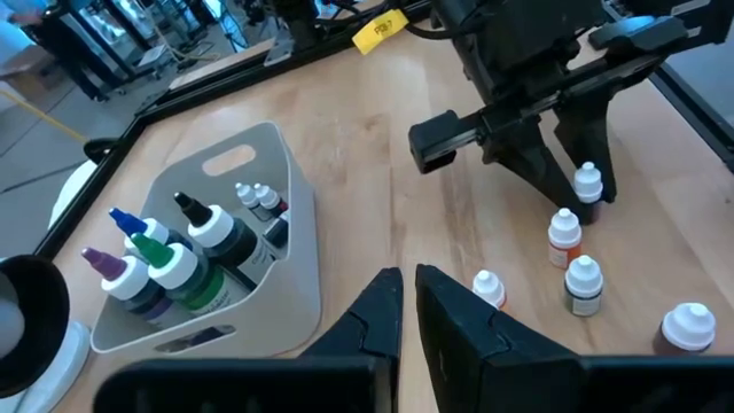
If this image were rotated 180 degrees, which side of the white cap located at (487, 287) would the gripper be on, right or left?
Answer: right
Moving the white cap located at (487, 287) away from the photo's centre by pulling: which side is the puller on, right or left?
Answer: right
